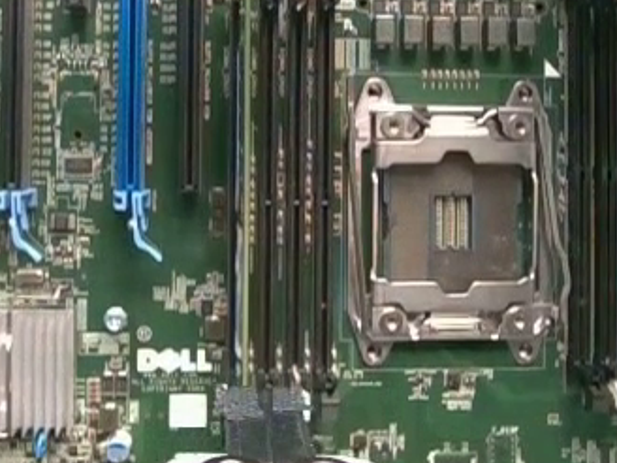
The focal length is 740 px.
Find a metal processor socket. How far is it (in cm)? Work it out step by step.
Location: (454, 221)
Edge pixels: (449, 105), (452, 342)
Apparent size = √((452 - 449)² + (342 - 105)²) = 237 px
Actual size ≈ 8.5 cm
Distance = focal length · actual size / apparent size = 740 · 8.5 / 237 = 26.5 cm
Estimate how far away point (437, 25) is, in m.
0.266
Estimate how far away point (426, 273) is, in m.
0.267
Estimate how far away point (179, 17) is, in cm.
26.3
